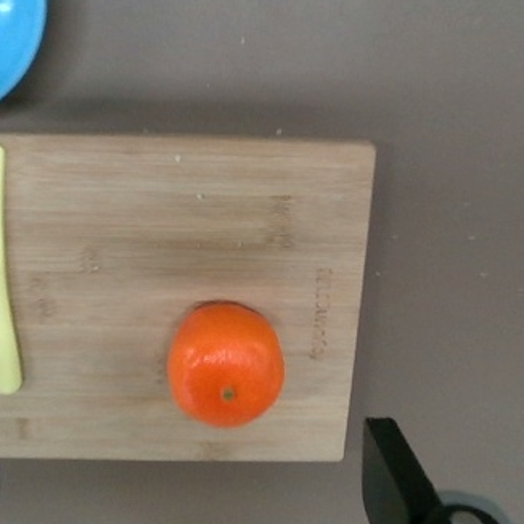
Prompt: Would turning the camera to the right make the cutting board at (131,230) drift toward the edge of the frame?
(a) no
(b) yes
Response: b

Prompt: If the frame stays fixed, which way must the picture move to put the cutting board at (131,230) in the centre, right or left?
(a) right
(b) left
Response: a

